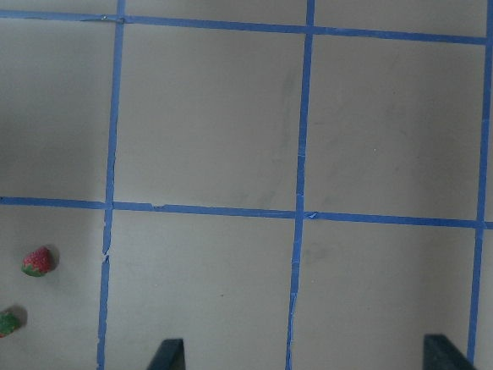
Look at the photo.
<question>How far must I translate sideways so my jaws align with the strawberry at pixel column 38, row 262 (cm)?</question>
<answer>left: 29.9</answer>
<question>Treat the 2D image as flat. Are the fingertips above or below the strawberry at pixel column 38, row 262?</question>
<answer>below</answer>
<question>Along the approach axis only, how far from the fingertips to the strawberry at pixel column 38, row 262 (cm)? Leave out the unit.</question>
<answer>30.9</answer>
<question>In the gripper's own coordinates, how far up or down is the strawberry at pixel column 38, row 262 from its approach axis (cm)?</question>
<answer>down: 4.5</answer>
